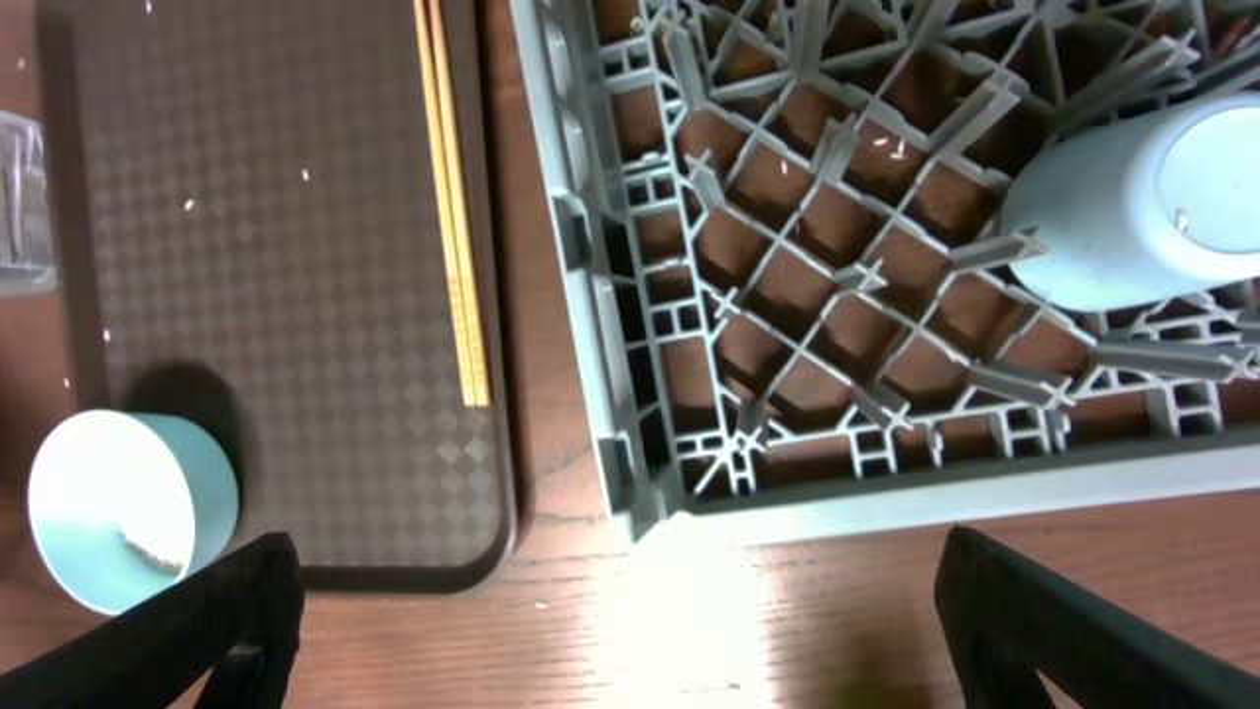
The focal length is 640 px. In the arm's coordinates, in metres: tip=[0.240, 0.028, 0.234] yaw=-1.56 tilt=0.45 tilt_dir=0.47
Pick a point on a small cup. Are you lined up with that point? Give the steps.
Small cup: at (132, 501)
Going straight down, the gripper lands at: (724, 410)
Gap right in the picture ≈ -0.373 m
Gap up in the picture ≈ -0.069 m
Picture right, in the arm's axes = (cos(yaw), sin(yaw)) = (cos(-1.56), sin(-1.56)) = (0.011, -1.000)
Picture up, in the arm's axes = (-sin(yaw), cos(yaw)) = (1.000, 0.011)
Move = gap right × picture right + gap up × picture up = -0.373 × (0.011, -1.000) + (-0.069) × (1.000, 0.011) = (-0.073, 0.372) m
New position = tip + move = (0.240, 0.028) + (-0.073, 0.372) = (0.167, 0.400) m
Distance to move = √((-0.073)² + 0.372²) = 0.379 m
Lined up (within 0.02 m)? 0.379 ≥ 0.02, so no
